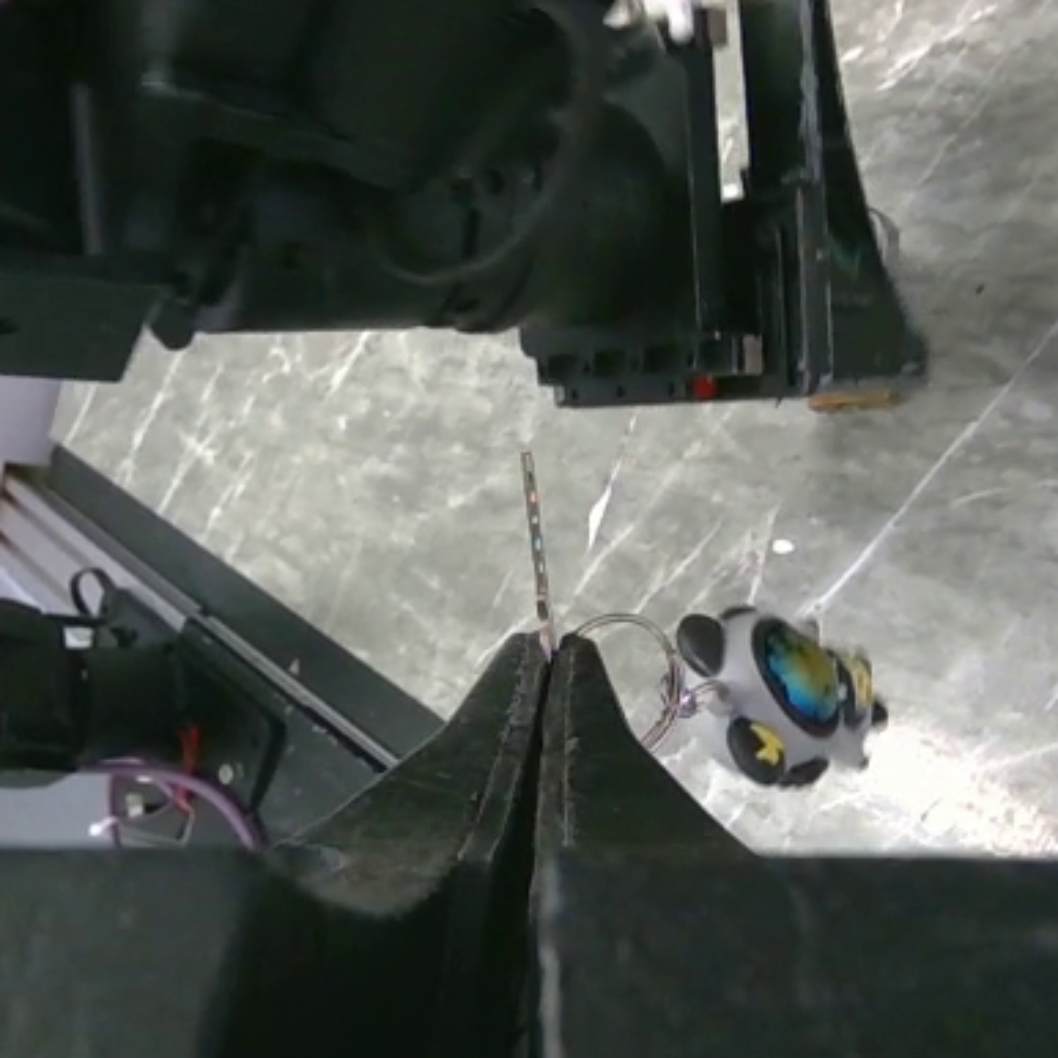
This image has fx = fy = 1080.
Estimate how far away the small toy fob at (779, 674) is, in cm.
17.3
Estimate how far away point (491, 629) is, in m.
0.48
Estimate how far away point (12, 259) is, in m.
0.18
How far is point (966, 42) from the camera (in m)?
0.37
